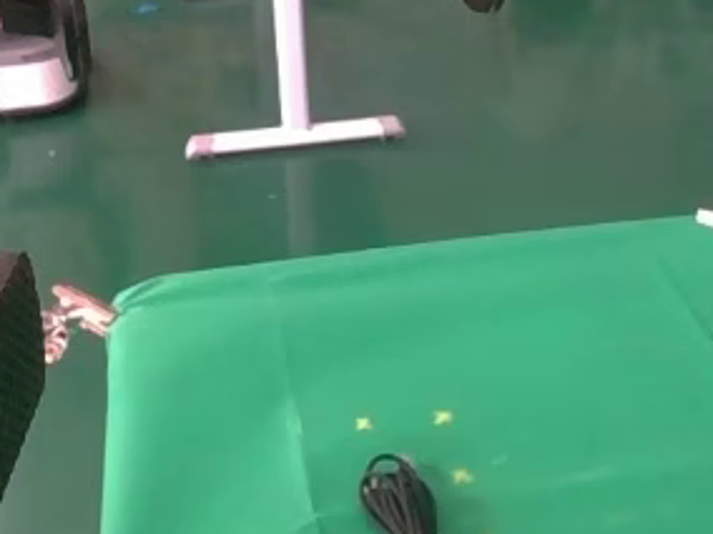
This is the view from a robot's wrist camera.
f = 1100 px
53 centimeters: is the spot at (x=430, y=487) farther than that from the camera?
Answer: Yes
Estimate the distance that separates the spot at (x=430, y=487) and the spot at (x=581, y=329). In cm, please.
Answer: Just about 21.1 centimeters.
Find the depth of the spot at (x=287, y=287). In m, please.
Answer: The depth is 0.930 meters.
